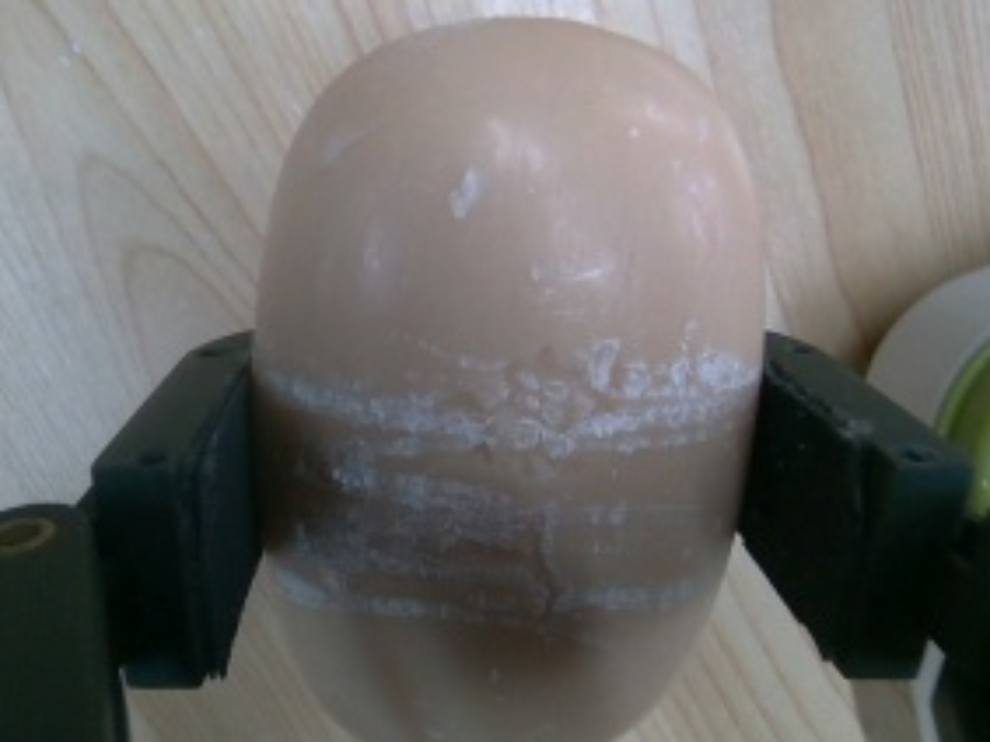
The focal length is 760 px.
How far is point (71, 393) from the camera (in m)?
0.13
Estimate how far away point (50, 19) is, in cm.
11.3
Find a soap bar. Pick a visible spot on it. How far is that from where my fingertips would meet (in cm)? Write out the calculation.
Where the fingertips would meet: pixel (513, 404), depth ~ 11.2 cm
Soap bar: pixel (508, 320), depth ~ 7.1 cm
Ahead = object depth - fingertip depth = 7.1 - 11.2 = -4.1 cm
Right of the fingertips ~ -0.4 cm
Down from the fingertips ~ -1.0 cm
Distance = sqrt(ahead**2 + right**2 + down**2) = sqrt((-4.1)**2 + (-0.4)**2 + (-1.0)**2) = 4.2 cm
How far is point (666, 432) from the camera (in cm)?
7.7
